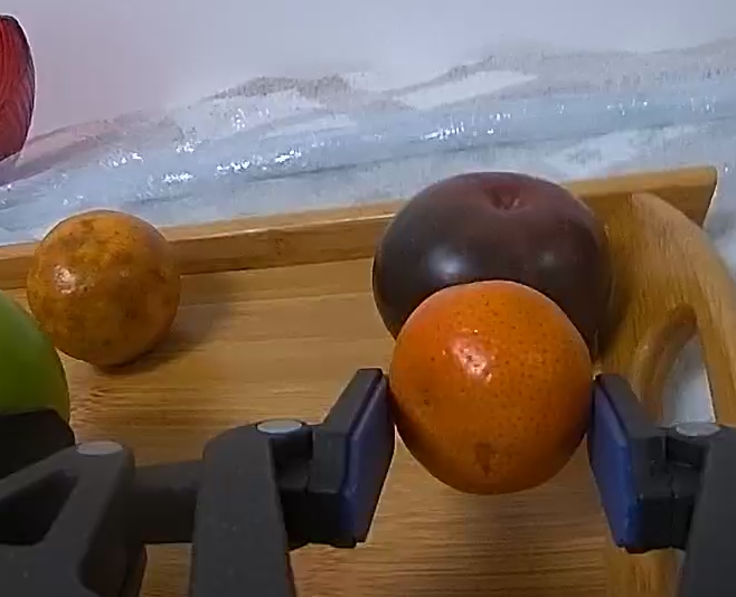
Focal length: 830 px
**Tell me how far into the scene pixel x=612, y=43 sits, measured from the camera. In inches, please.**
about 22.4 inches

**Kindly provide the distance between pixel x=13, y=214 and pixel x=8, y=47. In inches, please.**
about 6.0 inches

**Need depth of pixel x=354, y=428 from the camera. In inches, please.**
about 4.5 inches

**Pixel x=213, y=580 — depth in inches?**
about 2.8 inches

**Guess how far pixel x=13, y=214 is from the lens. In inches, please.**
about 17.0 inches

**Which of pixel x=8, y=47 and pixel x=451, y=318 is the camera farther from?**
pixel x=8, y=47

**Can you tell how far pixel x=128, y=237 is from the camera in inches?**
about 10.5 inches

